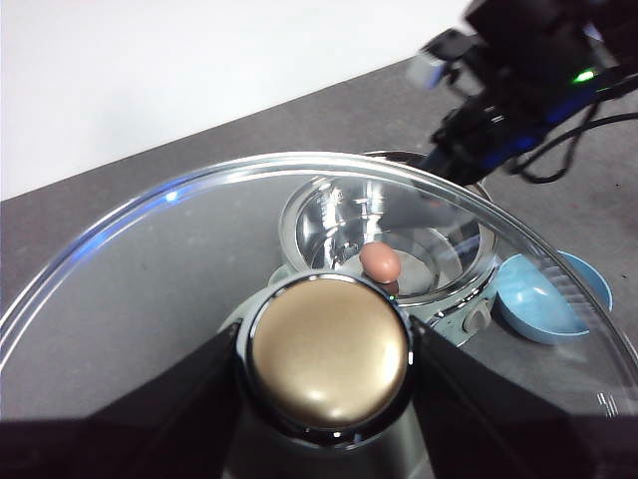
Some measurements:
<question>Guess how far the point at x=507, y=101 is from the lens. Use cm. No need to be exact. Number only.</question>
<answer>35</answer>
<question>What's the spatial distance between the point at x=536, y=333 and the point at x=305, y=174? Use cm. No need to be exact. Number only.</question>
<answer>40</answer>
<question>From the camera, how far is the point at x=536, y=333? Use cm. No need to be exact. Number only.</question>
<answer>51</answer>
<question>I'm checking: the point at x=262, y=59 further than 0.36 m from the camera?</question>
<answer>yes</answer>
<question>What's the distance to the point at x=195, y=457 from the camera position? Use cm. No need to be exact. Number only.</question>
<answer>9</answer>
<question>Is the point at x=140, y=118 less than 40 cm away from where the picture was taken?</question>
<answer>no</answer>
